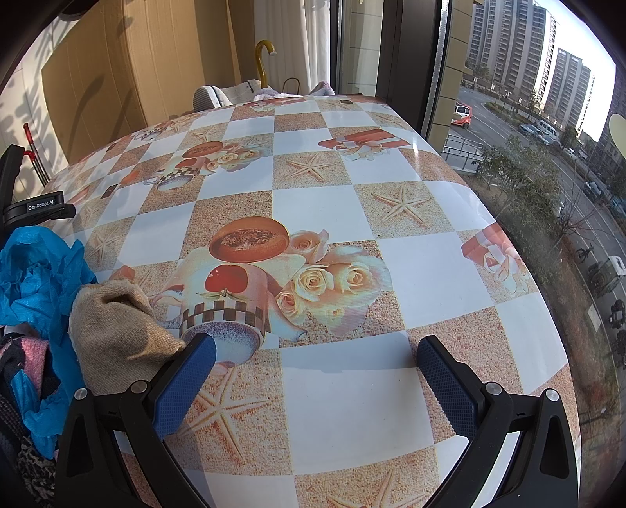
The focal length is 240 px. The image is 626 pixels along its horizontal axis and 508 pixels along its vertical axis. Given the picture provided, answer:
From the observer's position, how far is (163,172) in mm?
217

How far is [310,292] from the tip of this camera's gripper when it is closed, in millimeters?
23

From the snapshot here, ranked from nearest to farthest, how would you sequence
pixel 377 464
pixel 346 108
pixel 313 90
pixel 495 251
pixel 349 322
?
pixel 377 464 → pixel 349 322 → pixel 495 251 → pixel 346 108 → pixel 313 90

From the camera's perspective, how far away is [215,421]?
9.0cm

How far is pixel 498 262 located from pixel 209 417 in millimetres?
207

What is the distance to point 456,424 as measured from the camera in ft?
0.204

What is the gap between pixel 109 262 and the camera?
0.144m

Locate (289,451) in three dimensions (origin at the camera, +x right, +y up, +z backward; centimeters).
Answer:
(-1.2, -8.1, -8.3)

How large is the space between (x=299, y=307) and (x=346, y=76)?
105.4 cm

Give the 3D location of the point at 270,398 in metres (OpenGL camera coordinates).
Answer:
(-0.021, -0.061, -0.098)

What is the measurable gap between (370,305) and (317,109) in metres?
0.311

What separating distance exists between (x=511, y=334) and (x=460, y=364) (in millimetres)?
73

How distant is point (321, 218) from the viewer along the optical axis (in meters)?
0.167

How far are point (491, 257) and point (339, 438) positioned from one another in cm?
15.7

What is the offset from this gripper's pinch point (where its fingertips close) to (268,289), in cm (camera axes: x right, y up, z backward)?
(-2.7, 2.4, -0.4)

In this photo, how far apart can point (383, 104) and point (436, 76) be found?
4.95 inches

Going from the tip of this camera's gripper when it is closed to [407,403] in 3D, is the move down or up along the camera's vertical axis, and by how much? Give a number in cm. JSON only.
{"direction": "down", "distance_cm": 2.8}

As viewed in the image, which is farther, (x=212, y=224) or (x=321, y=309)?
(x=212, y=224)

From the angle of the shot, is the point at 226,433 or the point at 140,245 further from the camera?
the point at 140,245

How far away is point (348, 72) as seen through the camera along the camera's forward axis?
75.7 cm

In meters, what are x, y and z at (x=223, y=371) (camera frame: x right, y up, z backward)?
(-0.045, -0.051, -0.105)

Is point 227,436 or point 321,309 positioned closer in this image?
point 227,436

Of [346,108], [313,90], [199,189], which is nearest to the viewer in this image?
[199,189]

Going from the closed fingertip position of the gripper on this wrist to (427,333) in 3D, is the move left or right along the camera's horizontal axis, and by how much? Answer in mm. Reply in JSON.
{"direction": "right", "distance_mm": 59}

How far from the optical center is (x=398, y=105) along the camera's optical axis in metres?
0.355

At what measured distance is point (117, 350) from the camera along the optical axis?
85mm

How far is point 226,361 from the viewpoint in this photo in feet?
0.355
